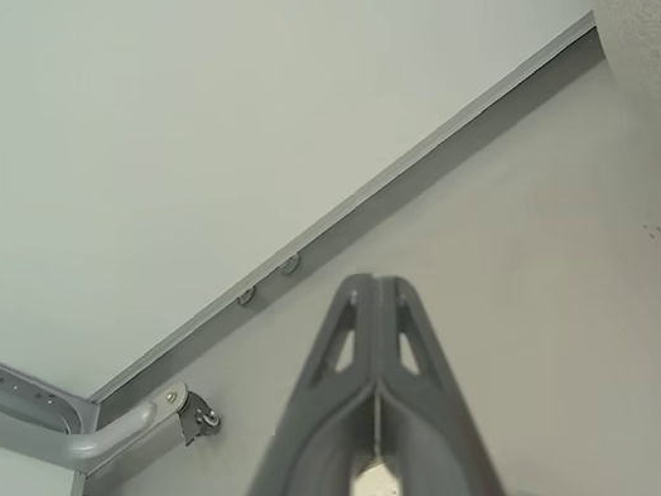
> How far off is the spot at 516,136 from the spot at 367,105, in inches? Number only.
7.8
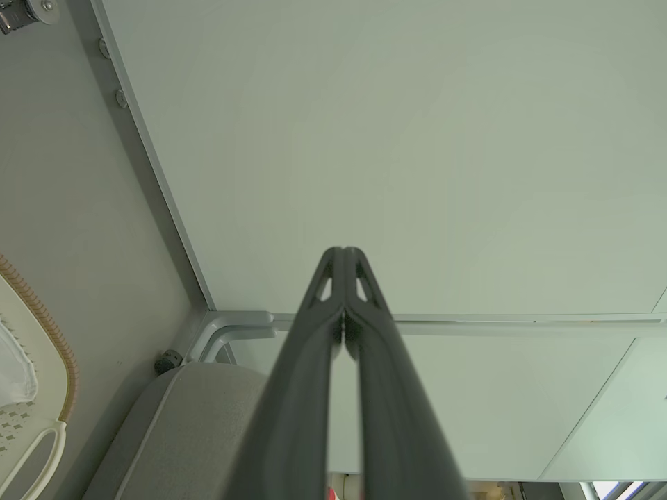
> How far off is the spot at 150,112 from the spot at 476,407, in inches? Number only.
49.8
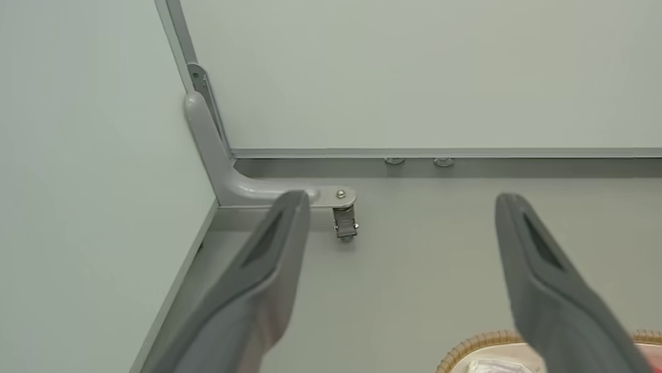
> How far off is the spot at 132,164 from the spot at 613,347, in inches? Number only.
20.8
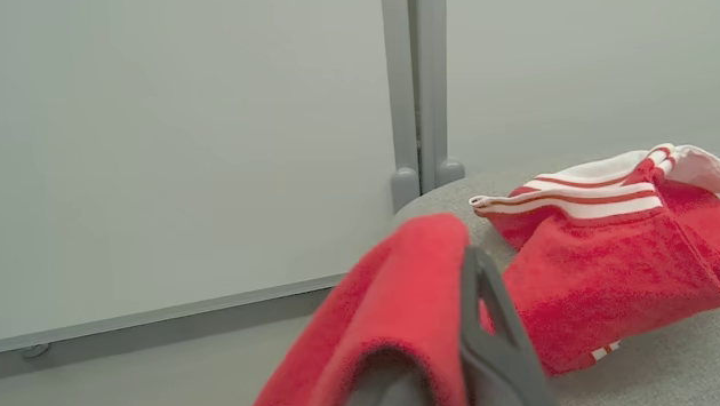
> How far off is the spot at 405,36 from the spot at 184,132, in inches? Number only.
11.9
